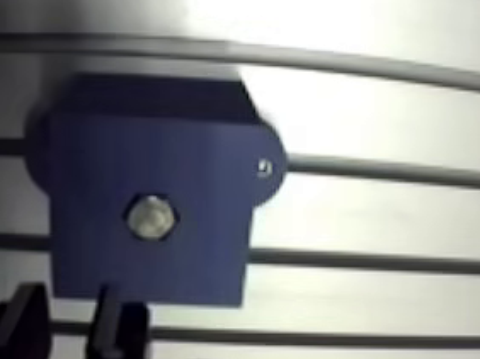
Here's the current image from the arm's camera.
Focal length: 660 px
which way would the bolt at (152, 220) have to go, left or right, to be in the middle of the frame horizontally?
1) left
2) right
2
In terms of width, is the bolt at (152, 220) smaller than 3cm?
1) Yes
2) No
1
